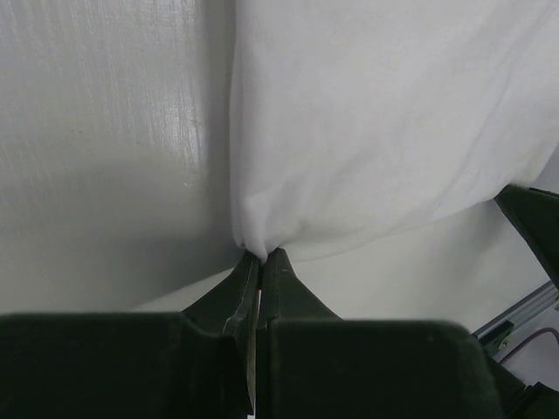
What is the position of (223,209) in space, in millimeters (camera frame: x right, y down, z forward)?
(-22, -1, 130)

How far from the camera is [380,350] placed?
0.03 metres

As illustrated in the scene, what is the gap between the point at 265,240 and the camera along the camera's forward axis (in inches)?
5.43

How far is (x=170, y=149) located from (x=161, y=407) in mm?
90

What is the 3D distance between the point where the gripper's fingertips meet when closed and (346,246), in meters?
0.05

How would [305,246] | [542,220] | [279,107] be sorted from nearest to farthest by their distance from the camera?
[279,107]
[305,246]
[542,220]

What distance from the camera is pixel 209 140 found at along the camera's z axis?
11.3 centimetres

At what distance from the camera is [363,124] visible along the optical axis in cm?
14.4

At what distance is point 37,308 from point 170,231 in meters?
0.05

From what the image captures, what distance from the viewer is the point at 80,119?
3.59 inches

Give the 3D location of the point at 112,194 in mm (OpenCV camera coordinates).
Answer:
(-52, -6, 105)

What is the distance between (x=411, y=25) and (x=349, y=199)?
74mm

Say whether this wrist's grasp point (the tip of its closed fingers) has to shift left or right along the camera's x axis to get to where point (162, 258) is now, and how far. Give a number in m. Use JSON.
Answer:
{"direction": "left", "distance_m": 0.038}

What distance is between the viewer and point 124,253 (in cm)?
11.7

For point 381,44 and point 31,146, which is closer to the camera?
point 31,146

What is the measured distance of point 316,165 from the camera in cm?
13.9

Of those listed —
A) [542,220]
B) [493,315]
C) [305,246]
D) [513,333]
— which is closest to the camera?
[305,246]

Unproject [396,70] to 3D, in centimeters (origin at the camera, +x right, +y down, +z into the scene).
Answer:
(4.7, -5.9, 13.9)

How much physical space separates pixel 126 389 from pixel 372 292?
0.21 meters

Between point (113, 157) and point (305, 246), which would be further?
point (305, 246)

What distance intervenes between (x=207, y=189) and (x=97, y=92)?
0.149 ft

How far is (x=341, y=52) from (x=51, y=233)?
0.11 metres

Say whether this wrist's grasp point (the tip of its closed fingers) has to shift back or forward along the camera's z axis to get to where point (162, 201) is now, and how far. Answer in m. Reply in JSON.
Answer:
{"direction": "back", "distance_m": 0.034}

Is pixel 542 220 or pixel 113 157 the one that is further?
pixel 542 220

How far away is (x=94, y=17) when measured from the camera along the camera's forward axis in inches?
3.25

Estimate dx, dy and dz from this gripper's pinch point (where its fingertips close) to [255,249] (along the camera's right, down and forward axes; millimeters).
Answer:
(-4, -5, -14)

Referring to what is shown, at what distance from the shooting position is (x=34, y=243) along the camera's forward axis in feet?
0.33
